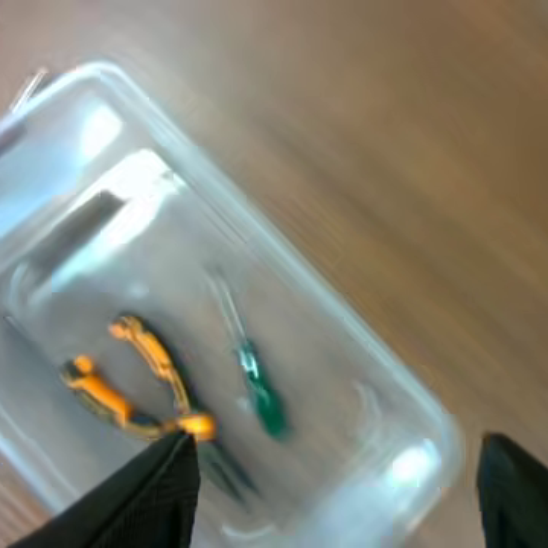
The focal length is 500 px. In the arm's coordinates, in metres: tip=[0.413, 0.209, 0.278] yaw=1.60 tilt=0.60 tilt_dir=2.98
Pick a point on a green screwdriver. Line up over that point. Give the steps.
Green screwdriver: at (264, 396)
Spot straight below the gripper: (294, 377)
Gap right in the image: about -0.022 m
Gap up in the image: about -0.014 m
Image right, in the arm's axes = (cos(yaw), sin(yaw)) = (cos(1.60), sin(1.60)) = (-0.029, 1.000)
Image up, in the arm's axes = (-sin(yaw), cos(yaw)) = (-1.000, -0.029)
Move = gap right * image right + gap up * image up = -0.022 * (-0.029, 1.000) + (-0.014) * (-1.000, -0.029) = (0.015, -0.022) m
New position = tip + move = (0.413, 0.209) + (0.015, -0.022) = (0.428, 0.187) m
Distance to move = sqrt(0.015^2 + (-0.022)^2) = 0.027 m
Lined up before the move (within 0.02 m)? 0.027 >= 0.02, so no
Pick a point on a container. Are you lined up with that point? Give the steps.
Container: at (75, 223)
Spot straight below the gripper: (294, 377)
Gap right in the image: about -0.174 m
Gap up in the image: about 0.118 m
Image right, in the arm's axes = (cos(yaw), sin(yaw)) = (cos(1.60), sin(1.60)) = (-0.029, 1.000)
Image up, in the arm's axes = (-sin(yaw), cos(yaw)) = (-1.000, -0.029)
Move = gap right * image right + gap up * image up = -0.174 * (-0.029, 1.000) + 0.118 * (-1.000, -0.029) = (-0.113, -0.177) m
New position = tip + move = (0.413, 0.209) + (-0.113, -0.177) = (0.300, 0.032) m
Distance to move = sqrt((-0.113)^2 + (-0.177)^2) = 0.210 m
Lined up (within 0.02 m)? 0.210 >= 0.02, so no
